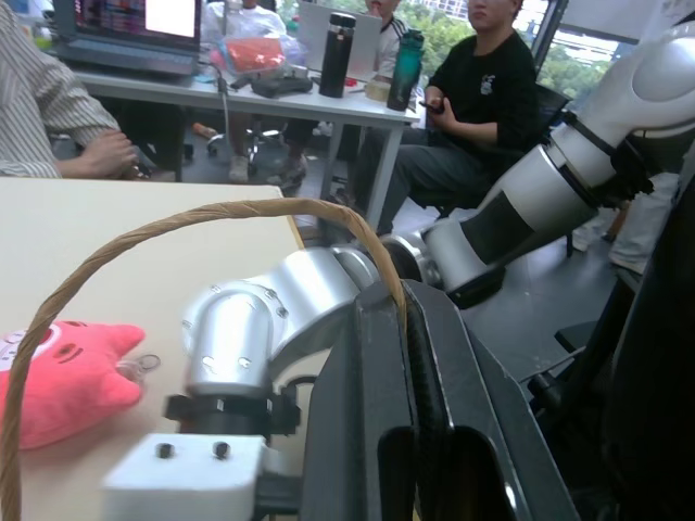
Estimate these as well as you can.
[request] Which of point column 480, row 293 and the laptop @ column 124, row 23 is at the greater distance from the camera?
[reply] the laptop @ column 124, row 23
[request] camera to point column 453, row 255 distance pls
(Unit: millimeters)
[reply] roughly 356 mm
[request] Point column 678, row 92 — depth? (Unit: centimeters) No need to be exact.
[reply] roughly 26 cm
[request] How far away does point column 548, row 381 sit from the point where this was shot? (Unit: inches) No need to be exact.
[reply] roughly 27 in
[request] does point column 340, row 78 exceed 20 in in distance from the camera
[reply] yep
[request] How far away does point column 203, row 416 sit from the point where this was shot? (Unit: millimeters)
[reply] roughly 223 mm
